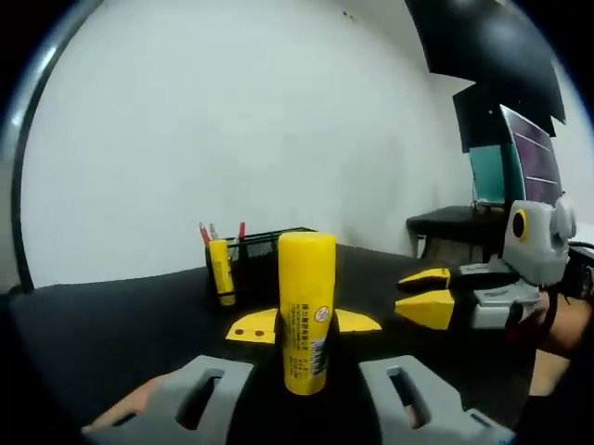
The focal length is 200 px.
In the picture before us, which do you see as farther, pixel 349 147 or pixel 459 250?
pixel 459 250

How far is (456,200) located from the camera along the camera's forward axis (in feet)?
5.250

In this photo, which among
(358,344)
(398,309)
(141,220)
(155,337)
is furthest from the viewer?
(141,220)

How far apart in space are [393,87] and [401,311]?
4.598 ft

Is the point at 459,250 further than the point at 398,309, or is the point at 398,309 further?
the point at 459,250

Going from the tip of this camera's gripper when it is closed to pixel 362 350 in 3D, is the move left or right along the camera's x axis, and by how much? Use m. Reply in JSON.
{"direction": "right", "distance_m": 0.027}

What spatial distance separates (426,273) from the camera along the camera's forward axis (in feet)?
0.524

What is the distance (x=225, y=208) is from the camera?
21.54 inches

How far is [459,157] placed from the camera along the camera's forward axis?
1540 mm

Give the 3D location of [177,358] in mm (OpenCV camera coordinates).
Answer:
(-147, 161, 157)

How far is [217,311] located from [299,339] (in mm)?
238

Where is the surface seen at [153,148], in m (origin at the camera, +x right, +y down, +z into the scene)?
(-0.415, -0.210, 0.408)

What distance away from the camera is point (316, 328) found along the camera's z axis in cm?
9.5

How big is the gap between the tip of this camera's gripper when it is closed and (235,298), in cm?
22.9

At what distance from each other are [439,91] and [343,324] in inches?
97.95

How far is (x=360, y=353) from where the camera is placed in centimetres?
6.2

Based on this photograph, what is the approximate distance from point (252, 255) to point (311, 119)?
0.574 meters

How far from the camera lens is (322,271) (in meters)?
0.094

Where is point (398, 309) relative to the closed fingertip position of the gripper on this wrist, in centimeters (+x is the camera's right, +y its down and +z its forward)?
(7.7, 1.5, 0.2)

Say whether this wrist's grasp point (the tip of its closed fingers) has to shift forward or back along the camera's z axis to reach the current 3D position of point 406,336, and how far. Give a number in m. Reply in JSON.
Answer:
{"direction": "forward", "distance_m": 0.056}

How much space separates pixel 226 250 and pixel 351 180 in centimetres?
64.2

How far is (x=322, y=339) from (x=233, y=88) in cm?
70.2

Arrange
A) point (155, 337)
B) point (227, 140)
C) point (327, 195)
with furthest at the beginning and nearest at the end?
point (327, 195) > point (227, 140) > point (155, 337)

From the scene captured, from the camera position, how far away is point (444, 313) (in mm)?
98

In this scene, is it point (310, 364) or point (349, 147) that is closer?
point (310, 364)

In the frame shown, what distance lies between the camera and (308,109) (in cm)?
66.8

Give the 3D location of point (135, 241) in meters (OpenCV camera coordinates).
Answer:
(-0.460, 0.051, 0.399)
